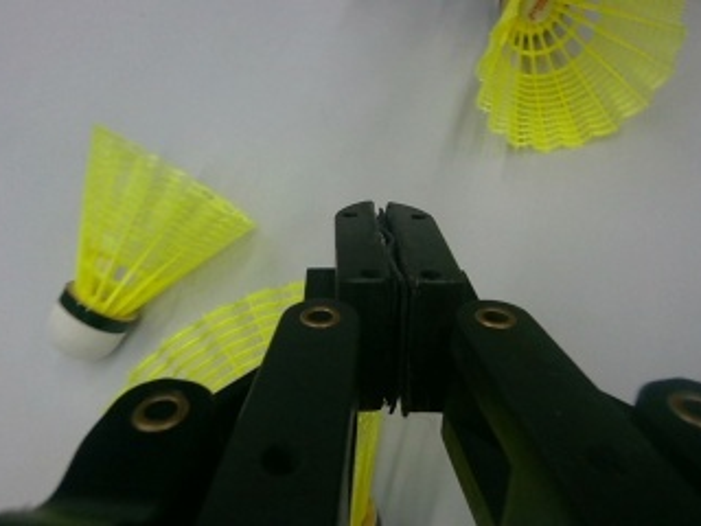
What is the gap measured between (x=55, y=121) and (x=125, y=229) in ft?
0.434

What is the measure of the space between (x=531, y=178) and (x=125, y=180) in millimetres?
149

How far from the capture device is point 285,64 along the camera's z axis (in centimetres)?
23.3

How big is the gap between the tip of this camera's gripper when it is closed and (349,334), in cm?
3.7

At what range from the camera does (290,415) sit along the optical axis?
5.8cm

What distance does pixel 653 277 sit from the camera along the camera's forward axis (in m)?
0.153

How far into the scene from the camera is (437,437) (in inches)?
5.80

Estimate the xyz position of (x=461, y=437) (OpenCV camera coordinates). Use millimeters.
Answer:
(19, 30, 81)

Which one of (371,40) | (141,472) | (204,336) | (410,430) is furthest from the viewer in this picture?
(371,40)

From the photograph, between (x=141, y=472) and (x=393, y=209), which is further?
(x=393, y=209)

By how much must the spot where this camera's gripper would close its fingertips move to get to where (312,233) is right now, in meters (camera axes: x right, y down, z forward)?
(-0.019, -0.007, 0.081)

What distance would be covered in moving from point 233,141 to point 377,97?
0.226ft

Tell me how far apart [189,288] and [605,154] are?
0.167 meters

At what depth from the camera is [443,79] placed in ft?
0.680

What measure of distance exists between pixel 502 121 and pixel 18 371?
215 millimetres

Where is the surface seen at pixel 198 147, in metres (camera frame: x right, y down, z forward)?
(-0.071, -0.054, 0.223)

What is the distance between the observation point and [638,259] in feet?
0.513

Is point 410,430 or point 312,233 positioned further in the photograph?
point 312,233

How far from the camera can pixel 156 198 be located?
6.90 inches

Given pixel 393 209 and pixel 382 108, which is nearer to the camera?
pixel 393 209

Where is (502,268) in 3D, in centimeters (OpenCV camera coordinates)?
(5.3, 0.2, 16.6)

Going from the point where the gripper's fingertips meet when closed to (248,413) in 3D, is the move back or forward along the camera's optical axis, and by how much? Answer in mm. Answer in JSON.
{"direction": "back", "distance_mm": 49}

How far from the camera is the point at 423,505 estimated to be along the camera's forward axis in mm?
141

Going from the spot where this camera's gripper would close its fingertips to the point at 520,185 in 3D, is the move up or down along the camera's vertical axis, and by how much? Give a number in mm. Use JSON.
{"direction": "up", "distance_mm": 25}

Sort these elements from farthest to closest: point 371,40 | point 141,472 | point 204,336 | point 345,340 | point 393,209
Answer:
point 371,40
point 204,336
point 393,209
point 345,340
point 141,472

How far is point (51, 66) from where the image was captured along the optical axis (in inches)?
10.95

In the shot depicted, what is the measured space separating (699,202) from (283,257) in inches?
5.82
